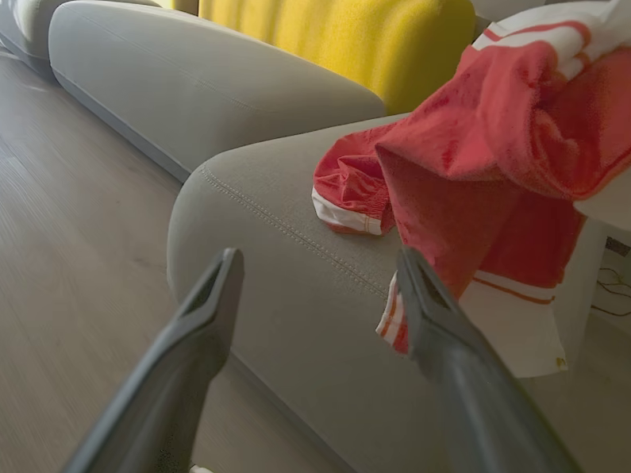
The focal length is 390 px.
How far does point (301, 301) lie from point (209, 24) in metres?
1.211

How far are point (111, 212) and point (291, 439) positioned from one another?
662 mm

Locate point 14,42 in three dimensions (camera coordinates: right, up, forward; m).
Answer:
(-1.183, 0.762, 1.478)

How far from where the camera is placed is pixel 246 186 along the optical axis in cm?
51.4

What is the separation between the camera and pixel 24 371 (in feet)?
1.916

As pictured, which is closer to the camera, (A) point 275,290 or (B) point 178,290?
(A) point 275,290

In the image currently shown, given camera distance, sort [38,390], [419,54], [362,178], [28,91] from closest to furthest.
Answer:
[362,178] < [38,390] < [419,54] < [28,91]

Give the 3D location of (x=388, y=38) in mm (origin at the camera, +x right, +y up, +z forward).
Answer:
(207, 567, 1066)

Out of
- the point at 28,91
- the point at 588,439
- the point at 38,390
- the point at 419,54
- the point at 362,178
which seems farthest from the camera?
the point at 28,91

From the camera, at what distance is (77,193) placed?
0.959 m

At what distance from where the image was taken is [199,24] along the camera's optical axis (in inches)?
47.08

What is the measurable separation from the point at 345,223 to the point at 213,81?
592mm

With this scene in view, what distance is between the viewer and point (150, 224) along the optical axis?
2.991ft

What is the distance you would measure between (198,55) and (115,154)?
0.415m

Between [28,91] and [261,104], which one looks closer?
[261,104]

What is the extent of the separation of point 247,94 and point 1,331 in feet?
1.983

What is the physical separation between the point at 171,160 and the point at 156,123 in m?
0.099

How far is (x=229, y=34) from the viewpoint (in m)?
1.169

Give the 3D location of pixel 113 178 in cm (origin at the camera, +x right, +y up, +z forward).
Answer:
(-53.8, 15.7, 104.1)

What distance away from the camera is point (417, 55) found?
41.14 inches

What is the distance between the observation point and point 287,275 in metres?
0.457

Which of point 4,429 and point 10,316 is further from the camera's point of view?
point 10,316

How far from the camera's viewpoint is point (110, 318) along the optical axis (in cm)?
68.8
